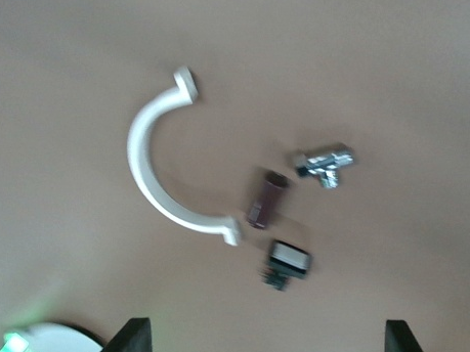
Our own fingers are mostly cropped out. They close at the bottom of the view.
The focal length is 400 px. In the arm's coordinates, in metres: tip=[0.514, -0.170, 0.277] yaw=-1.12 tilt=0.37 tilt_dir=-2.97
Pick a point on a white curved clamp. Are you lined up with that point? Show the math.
White curved clamp: at (177, 97)
Spot straight below the gripper: (309, 136)
Error right in the picture ≈ -0.132 m
Error up in the picture ≈ 0.044 m
Picture right, in the arm's axes = (cos(yaw), sin(yaw)) = (cos(-1.12), sin(-1.12)) = (0.436, -0.900)
Picture up, in the arm's axes = (-sin(yaw), cos(yaw)) = (0.900, 0.436)
Move = error right · picture right + error up · picture up = -0.132 · (0.436, -0.900) + 0.044 · (0.900, 0.436) = (-0.018, 0.138) m
Goal = tip + move = (0.514, -0.170) + (-0.018, 0.138) = (0.496, -0.032) m
Distance to move = √((-0.018)² + 0.138²) = 0.139 m
Lined up (within 0.02 m)? 0.139 ≥ 0.02, so no
